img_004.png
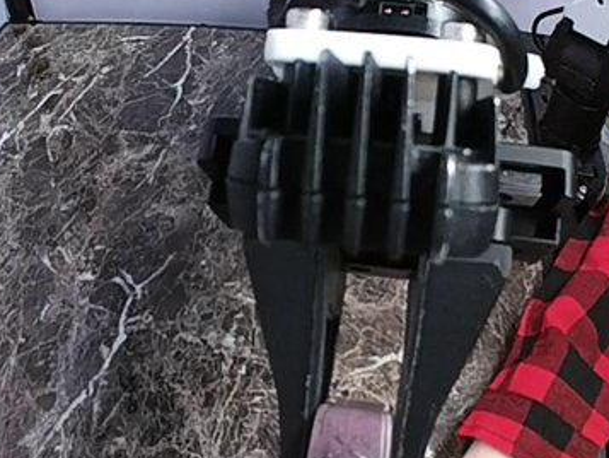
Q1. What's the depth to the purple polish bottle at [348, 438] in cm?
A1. Roughly 13.9 centimetres from the viewpoint.

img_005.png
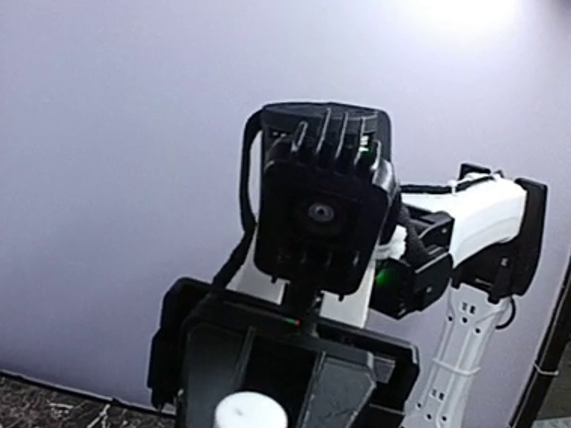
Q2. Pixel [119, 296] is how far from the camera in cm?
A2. It's about 79.2 centimetres away.

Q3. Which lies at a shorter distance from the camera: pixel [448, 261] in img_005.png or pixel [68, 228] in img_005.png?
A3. I'd say pixel [448, 261] in img_005.png.

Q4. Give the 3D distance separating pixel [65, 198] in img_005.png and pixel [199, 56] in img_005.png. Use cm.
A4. I'd say 30.4 centimetres.

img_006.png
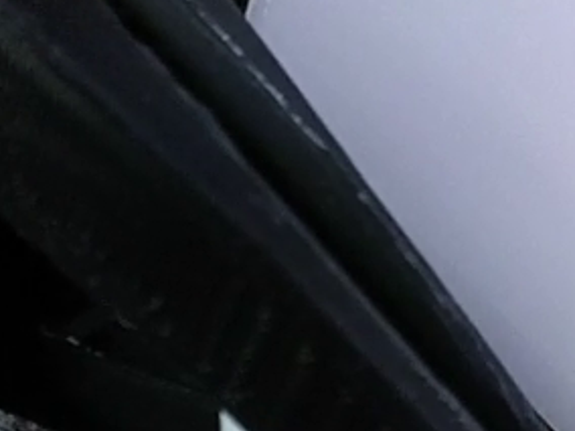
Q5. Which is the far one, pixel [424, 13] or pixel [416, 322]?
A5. Probably pixel [424, 13].

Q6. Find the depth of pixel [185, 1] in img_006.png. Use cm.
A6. Its depth is about 7.0 centimetres.

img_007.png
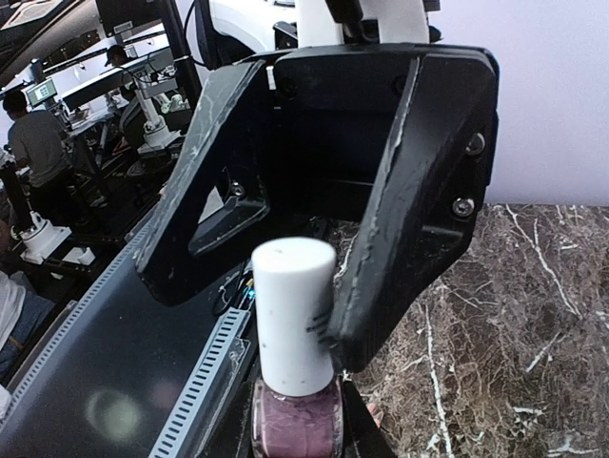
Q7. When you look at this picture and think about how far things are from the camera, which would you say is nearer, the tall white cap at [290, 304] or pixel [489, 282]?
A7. Should be the tall white cap at [290, 304].

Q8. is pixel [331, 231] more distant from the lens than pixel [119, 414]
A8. Yep.

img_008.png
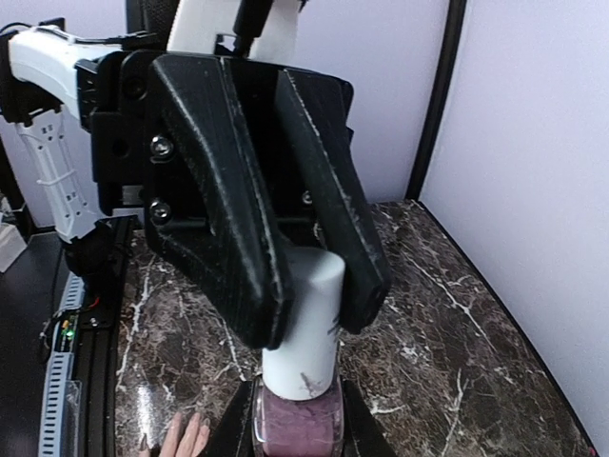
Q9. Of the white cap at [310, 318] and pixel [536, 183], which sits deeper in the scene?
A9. Probably pixel [536, 183].

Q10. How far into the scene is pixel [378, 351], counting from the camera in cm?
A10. I'd say 48.3 centimetres.

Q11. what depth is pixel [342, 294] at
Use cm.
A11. 6.4 centimetres, roughly.

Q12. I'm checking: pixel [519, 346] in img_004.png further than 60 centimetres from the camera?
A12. Nope.

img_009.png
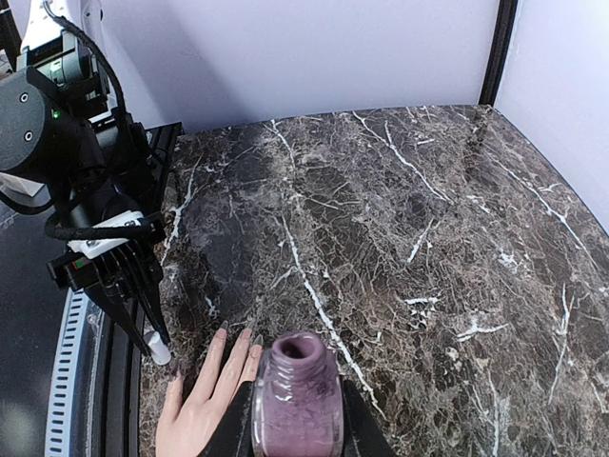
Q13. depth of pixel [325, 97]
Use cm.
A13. Around 65.1 centimetres.

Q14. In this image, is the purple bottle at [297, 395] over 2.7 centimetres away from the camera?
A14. Yep.

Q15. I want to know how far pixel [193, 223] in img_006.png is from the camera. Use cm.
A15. About 4.1 centimetres.

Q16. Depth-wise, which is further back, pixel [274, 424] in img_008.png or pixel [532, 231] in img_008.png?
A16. Pixel [532, 231] in img_008.png is further.

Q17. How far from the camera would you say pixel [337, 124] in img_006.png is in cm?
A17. Roughly 71.8 centimetres.

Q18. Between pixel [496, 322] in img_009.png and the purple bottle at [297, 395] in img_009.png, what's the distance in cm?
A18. Best guess: 34.2 centimetres.

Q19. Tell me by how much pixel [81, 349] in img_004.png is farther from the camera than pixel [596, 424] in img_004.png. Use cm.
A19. by 7.9 centimetres

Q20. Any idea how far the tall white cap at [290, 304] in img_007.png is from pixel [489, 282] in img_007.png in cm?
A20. 48.5 centimetres

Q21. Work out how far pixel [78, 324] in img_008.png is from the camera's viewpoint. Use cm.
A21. I'd say 46.0 centimetres.

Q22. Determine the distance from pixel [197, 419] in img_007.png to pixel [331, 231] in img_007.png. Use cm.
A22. It comes to 39.8 centimetres.

